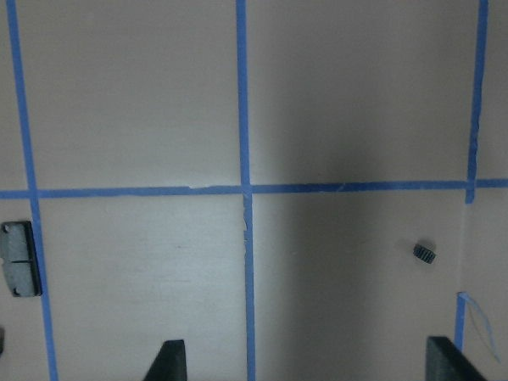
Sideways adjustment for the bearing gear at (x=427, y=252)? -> right: 5.7 in
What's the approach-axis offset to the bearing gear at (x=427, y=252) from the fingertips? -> 9.6 in
